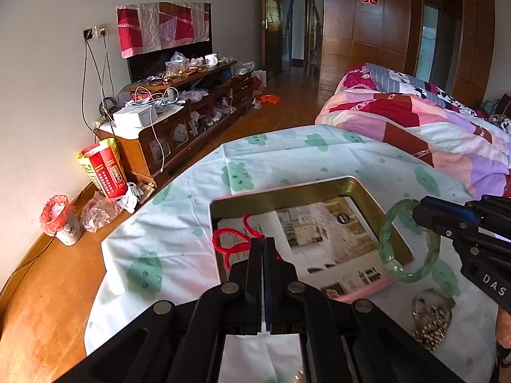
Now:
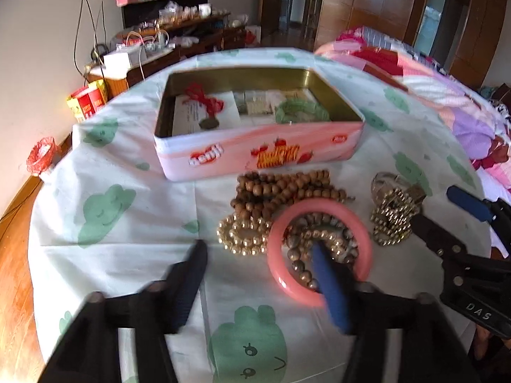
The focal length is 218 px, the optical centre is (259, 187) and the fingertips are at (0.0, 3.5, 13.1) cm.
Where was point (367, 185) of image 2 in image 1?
[410, 306]
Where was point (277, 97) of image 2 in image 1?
[321, 212]
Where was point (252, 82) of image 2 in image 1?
[295, 198]
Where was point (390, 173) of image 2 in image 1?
[427, 289]
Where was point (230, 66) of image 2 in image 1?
[272, 185]
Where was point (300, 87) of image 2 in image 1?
[342, 195]
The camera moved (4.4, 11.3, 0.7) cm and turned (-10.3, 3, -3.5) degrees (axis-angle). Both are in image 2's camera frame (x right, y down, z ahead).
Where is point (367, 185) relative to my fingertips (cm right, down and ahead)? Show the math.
Same point in image 1: (410, 306)
Lens distortion: too large to triangulate
Depth: about 19.9 cm
Right of the camera: about 10.9 cm
Down from the camera: about -0.3 cm
From the fingertips = (right, down, depth) - fingertips = (10.9, -0.3, 19.9) - (0.0, 3.5, 13.1) = (10.9, -3.8, 6.8) cm
If I closed now, would that point be between the fingertips? no
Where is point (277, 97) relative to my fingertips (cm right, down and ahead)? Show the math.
Same point in image 1: (321, 212)
Lens distortion: too large to triangulate
Depth: about 28.6 cm
Right of the camera: about 2.5 cm
Down from the camera: about -12.7 cm
From the fingertips = (right, down, depth) - fingertips = (2.5, -12.7, 28.6) - (0.0, 3.5, 13.1) = (2.5, -16.2, 15.5) cm
If I closed now, would that point be between the fingertips? no
